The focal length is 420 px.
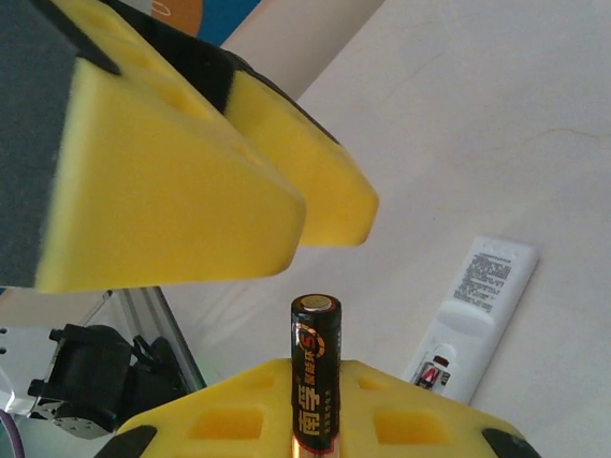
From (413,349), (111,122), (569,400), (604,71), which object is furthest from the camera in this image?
(604,71)

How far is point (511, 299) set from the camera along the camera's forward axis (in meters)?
0.299

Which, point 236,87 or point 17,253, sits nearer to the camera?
point 17,253

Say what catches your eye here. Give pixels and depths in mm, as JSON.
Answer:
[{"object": "white remote", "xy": [476, 306], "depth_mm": 309}]

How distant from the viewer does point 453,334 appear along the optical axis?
0.306 m

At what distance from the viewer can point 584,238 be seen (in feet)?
1.003

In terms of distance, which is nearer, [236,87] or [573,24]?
[236,87]

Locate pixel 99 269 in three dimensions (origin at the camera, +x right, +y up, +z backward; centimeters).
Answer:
(-2.9, -0.6, -6.1)

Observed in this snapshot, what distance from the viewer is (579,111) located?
14.38 inches

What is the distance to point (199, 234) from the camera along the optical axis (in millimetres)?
64

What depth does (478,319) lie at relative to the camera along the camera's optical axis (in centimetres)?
30.2

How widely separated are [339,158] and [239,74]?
0.138ft

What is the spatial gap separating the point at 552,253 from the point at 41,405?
1.402ft

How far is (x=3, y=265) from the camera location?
6.3 centimetres

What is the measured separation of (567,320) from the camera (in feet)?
0.932

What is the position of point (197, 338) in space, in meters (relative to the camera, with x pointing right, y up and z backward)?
(-0.130, -0.132, -0.508)

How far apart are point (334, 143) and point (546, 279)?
25.1 cm

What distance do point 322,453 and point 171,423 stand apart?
31 millimetres
